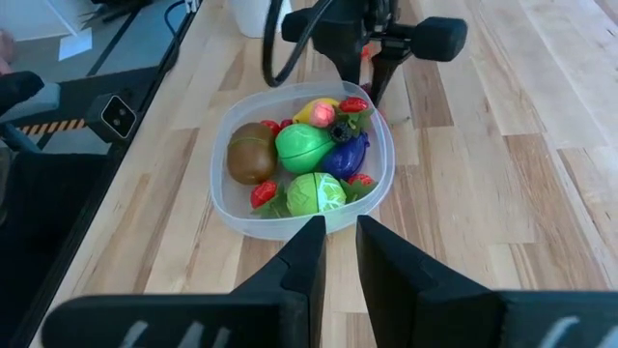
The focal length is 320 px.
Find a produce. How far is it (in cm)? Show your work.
Location: (252, 150)
Edges: (227, 153), (276, 153)
Size in the image = 276 - 227 = 49 px
Real size: about 4.8 cm
Distance from the camera = focal length * real size / size in the image = 320 * 4.8 / 49 = 31.3 cm
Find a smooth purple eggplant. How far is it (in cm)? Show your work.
Location: (342, 160)
Edges: (339, 145), (356, 172)
Size in the image = sqrt((356 - 339)^2 + (172 - 145)^2) = 32 px
Real size: about 2.9 cm
Distance from the camera = focal length * real size / size in the image = 320 * 2.9 / 32 = 29.0 cm
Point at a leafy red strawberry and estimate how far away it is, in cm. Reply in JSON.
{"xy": [352, 105], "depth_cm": 29.3}
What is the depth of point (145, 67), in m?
2.013
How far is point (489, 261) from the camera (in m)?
0.257
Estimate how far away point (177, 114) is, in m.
0.431
